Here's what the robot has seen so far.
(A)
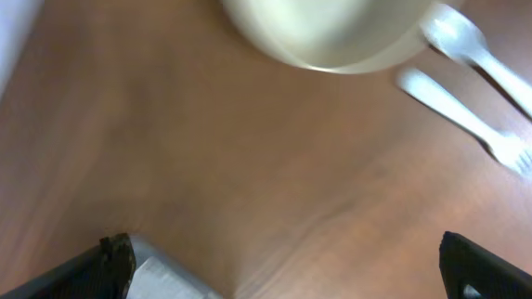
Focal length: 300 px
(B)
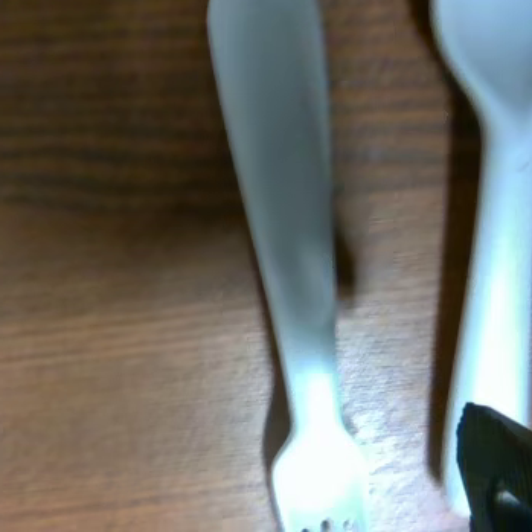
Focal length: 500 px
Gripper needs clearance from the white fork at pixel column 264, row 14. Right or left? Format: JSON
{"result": "left"}

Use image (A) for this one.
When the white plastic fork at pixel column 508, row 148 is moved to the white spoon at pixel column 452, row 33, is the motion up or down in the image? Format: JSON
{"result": "up"}

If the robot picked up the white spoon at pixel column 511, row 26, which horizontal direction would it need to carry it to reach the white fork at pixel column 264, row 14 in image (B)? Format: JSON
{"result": "left"}

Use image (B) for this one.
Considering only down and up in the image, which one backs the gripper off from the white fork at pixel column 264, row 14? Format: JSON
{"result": "down"}

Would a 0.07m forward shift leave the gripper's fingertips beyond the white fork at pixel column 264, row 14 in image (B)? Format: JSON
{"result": true}

